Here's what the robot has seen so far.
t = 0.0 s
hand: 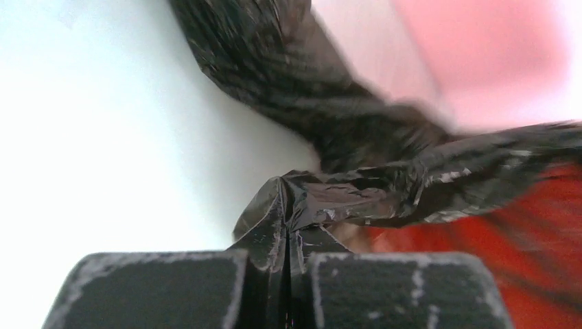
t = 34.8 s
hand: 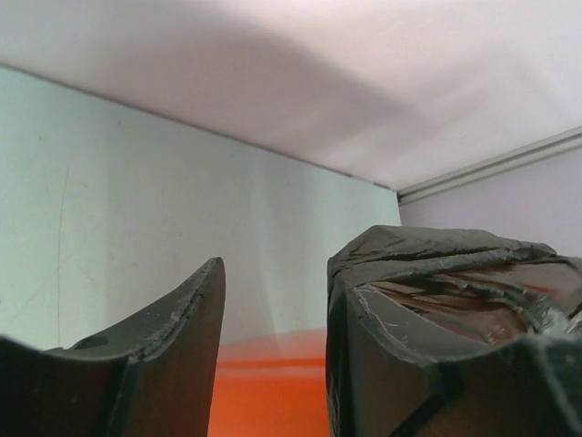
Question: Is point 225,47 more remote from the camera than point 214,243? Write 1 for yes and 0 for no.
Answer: 0

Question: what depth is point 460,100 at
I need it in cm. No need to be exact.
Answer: 56

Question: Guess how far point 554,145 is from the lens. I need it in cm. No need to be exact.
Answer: 72

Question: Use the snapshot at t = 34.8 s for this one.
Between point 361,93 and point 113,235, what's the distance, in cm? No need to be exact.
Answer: 35

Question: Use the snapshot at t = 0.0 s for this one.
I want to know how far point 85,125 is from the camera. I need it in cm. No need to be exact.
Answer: 22

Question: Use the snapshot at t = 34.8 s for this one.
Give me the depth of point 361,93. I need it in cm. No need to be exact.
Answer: 52

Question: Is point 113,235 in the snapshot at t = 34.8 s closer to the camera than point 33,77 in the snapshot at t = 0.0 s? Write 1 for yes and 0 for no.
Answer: 0

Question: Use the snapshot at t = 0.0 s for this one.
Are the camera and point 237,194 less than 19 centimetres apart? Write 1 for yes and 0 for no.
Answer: 0

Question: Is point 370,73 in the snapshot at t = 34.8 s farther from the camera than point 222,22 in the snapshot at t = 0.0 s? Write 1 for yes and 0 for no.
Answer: 1

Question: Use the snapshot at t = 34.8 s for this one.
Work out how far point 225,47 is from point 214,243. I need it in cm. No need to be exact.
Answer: 24

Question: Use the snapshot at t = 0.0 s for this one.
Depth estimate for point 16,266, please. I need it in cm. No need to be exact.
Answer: 20

